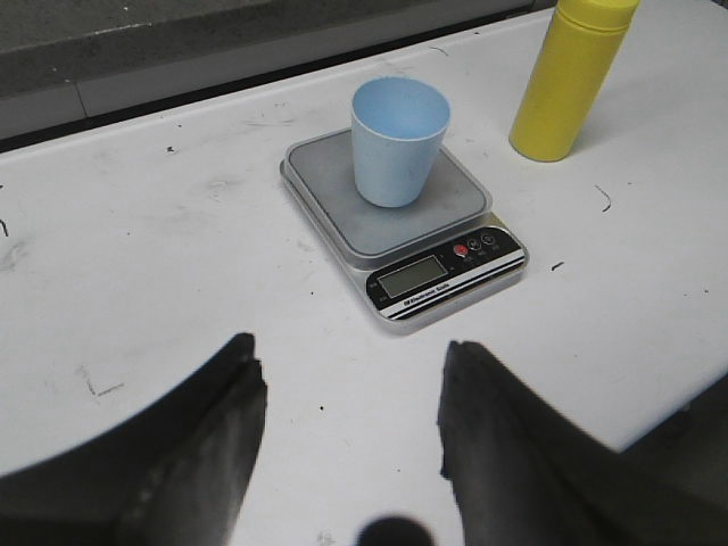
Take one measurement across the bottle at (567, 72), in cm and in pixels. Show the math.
True size ≈ 6.1 cm
Edges: (537, 59), (600, 86)
Size in pixels = √((600 - 537)² + (86 - 59)²) = 69 px
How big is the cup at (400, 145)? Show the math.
True size ≈ 10.0 cm
Edges: (400, 77), (400, 206)
Size in pixels = 206 - 77 = 129 px
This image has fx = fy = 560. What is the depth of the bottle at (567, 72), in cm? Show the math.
Depth = focal length × true size / size in pixels = 560 × 6.1 / 69 = 49.5 cm
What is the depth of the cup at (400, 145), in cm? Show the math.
Depth = focal length × true size / size in pixels = 560 × 10.0 / 129 = 43.4 cm
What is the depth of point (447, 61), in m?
0.682
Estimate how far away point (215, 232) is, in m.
0.479
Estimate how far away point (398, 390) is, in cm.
39.8
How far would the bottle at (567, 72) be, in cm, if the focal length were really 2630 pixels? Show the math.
Depth = focal length × true size / size in pixels = 2630 × 6.1 / 69 = 232.5 cm
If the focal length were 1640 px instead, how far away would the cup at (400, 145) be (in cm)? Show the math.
Depth = focal length × true size / size in pixels = 1640 × 10.0 / 129 = 127.1 cm
